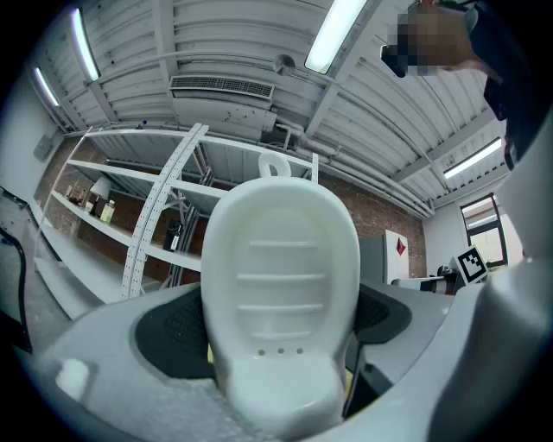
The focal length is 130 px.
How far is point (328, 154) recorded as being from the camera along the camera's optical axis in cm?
157.4

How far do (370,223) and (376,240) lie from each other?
95.3 centimetres

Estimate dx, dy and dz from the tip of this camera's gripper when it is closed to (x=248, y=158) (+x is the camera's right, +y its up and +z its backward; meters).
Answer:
(-0.247, 0.529, -0.877)

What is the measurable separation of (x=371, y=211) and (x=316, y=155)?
1.67 m

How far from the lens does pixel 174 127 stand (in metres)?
1.31

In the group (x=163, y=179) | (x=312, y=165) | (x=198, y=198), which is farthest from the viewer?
(x=312, y=165)

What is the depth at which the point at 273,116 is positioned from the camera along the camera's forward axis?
1.23 metres

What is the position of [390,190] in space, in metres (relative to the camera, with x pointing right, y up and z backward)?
(1.941, 0.464, -1.822)

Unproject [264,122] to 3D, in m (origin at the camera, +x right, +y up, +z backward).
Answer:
(-0.151, 1.096, -1.302)

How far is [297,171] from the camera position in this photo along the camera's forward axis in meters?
1.06

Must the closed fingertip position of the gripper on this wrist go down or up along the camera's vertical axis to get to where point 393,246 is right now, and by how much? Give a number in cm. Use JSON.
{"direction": "down", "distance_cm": 22.7}

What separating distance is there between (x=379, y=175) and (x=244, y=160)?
6.141 ft

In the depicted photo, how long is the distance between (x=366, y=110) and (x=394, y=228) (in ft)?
6.95

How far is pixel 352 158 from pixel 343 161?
0.463ft

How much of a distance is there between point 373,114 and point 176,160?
207.8cm

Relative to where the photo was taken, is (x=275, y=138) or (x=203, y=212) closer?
(x=203, y=212)

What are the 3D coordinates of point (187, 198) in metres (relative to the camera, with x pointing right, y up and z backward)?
(-0.672, 0.142, -0.855)

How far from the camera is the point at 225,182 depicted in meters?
1.36

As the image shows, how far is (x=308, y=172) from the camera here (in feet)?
3.34

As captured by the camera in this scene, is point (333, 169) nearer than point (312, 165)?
No

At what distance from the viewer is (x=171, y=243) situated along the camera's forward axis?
625 mm

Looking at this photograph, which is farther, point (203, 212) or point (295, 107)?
point (295, 107)

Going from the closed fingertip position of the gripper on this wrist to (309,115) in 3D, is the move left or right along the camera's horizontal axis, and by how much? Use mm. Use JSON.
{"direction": "right", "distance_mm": 405}

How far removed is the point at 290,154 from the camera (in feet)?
5.34

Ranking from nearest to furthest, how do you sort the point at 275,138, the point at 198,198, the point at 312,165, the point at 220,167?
1. the point at 198,198
2. the point at 312,165
3. the point at 220,167
4. the point at 275,138

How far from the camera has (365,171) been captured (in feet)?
5.61

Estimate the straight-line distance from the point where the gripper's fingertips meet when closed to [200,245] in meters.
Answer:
1.28
